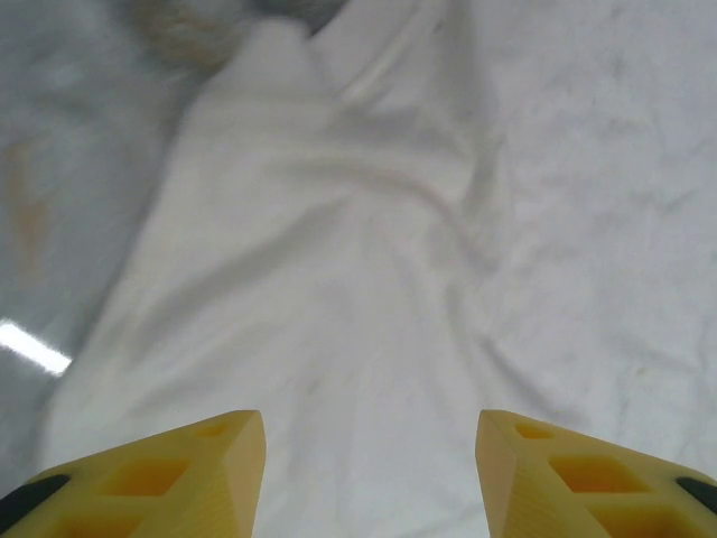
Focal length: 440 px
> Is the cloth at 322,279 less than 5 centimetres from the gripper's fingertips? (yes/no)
no
